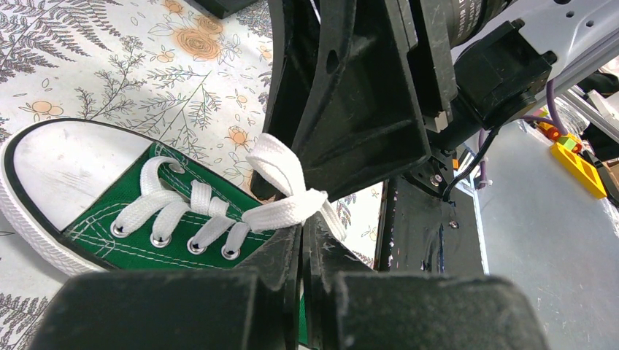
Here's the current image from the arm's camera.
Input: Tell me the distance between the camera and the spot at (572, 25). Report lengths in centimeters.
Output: Approximately 28.4 cm.
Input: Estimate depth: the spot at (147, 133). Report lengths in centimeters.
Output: Approximately 23.3 cm.
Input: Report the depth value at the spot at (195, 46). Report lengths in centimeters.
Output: Approximately 31.0 cm.
